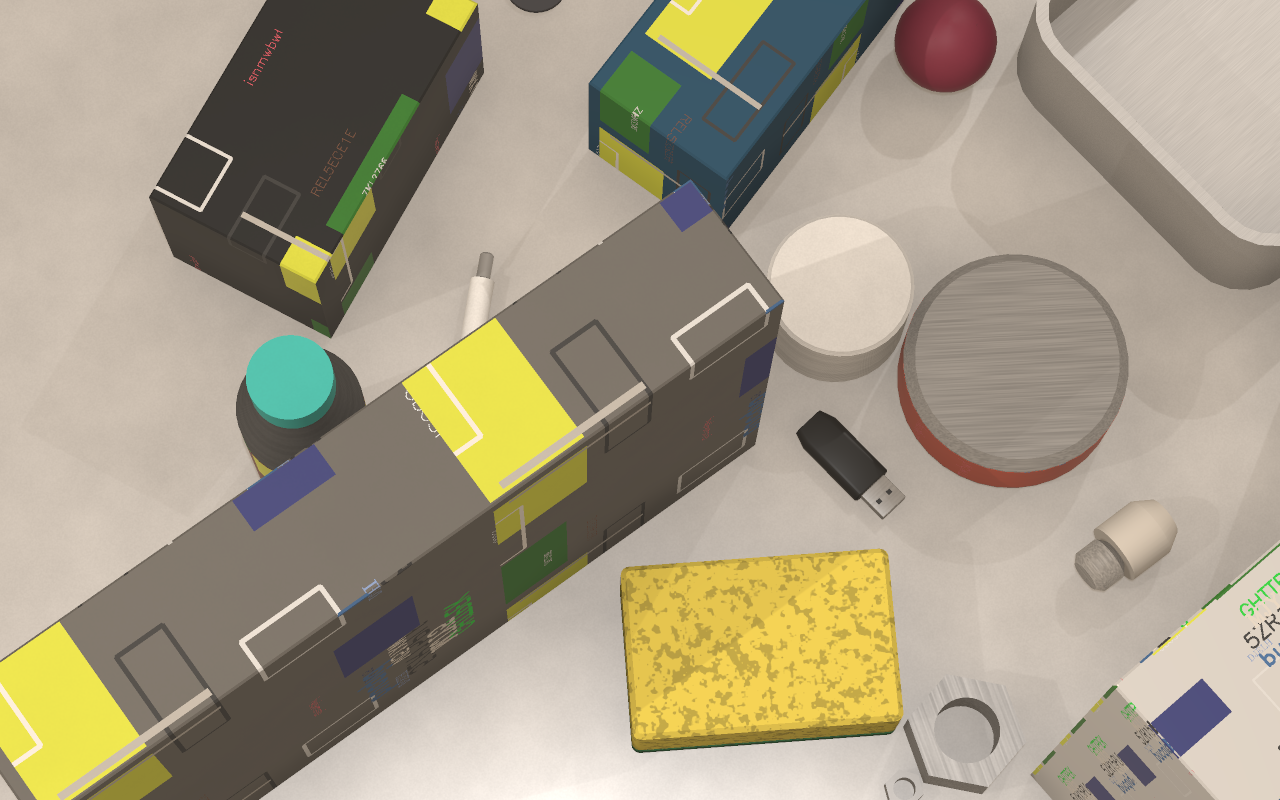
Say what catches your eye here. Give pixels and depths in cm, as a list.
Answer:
- can (1012, 370): 124.9 cm
- ball (945, 43): 127.8 cm

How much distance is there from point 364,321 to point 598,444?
0.225m

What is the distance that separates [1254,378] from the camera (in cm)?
128.6

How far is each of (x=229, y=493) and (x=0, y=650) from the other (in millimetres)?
104

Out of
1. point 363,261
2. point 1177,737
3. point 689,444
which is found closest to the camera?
point 1177,737

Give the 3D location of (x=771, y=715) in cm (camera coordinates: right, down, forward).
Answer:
(4.8, 11.5, 121.5)

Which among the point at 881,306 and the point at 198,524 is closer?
the point at 198,524

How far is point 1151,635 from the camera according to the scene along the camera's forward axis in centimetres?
126.1

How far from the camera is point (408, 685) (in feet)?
4.060

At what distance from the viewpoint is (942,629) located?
1.260 metres

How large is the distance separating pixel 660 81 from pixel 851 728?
24.9 centimetres

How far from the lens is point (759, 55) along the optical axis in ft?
4.048

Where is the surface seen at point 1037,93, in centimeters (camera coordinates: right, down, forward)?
(15.5, -11.9, 129.9)

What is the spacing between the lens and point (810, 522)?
1.270m

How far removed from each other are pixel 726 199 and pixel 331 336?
0.163m

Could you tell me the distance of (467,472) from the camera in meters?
1.066

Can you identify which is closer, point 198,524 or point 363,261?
point 198,524

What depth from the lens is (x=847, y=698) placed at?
1.217 m
